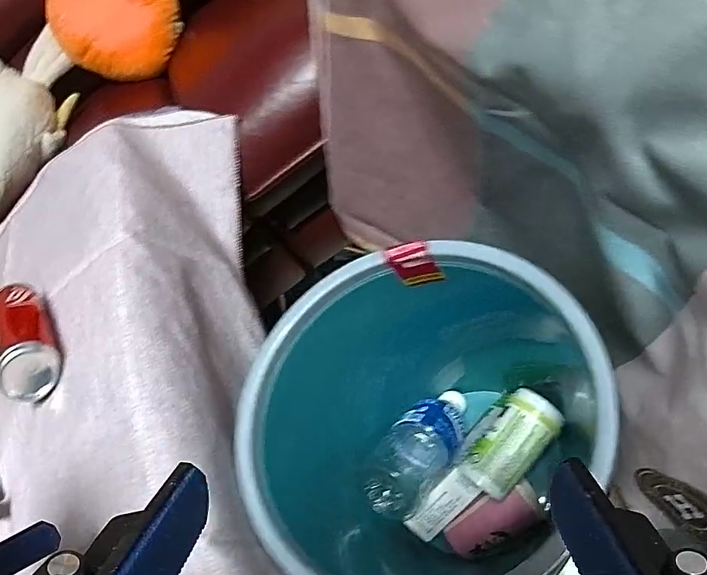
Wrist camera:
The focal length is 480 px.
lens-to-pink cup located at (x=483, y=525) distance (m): 0.372
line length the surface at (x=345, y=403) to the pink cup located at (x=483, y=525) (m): 0.168
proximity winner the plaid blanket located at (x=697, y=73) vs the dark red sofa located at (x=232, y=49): plaid blanket
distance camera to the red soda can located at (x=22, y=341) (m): 0.286
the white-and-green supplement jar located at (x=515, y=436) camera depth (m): 0.350
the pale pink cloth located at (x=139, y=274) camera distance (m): 0.337
